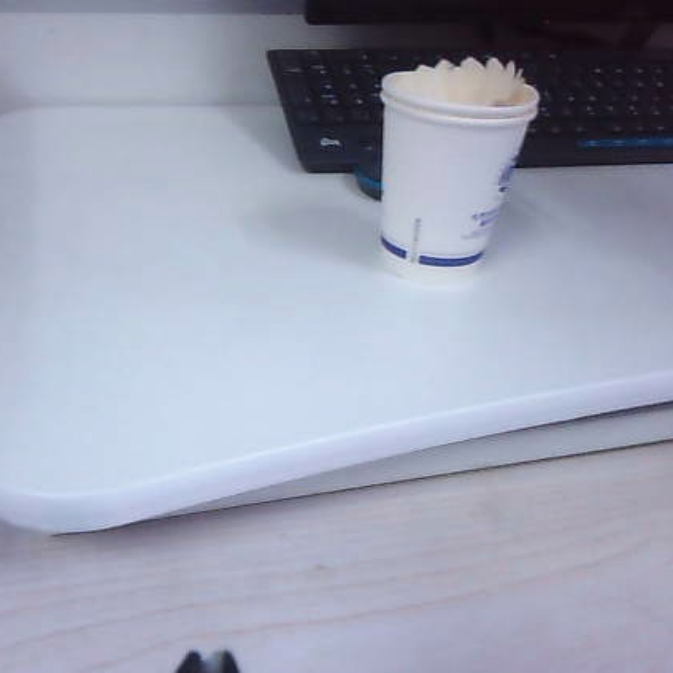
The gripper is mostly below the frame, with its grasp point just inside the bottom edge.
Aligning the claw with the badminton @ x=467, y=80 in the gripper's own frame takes 9.3 centimeters to the right and 3.9 centimeters up.
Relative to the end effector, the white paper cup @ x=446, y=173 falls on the right.
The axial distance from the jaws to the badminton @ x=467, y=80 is 30.6 centimeters.
